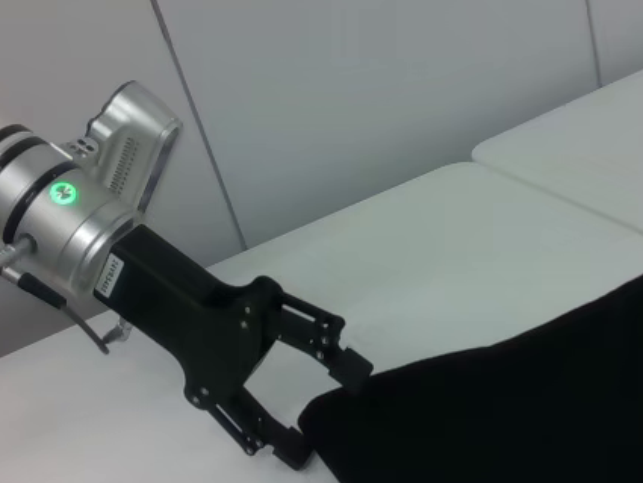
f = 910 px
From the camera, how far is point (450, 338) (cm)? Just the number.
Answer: 58.4
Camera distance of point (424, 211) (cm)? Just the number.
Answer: 77.0
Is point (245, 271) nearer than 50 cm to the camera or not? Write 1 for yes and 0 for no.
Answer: 0
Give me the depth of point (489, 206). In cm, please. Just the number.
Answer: 74.1
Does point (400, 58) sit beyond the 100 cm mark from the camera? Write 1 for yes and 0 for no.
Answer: 0
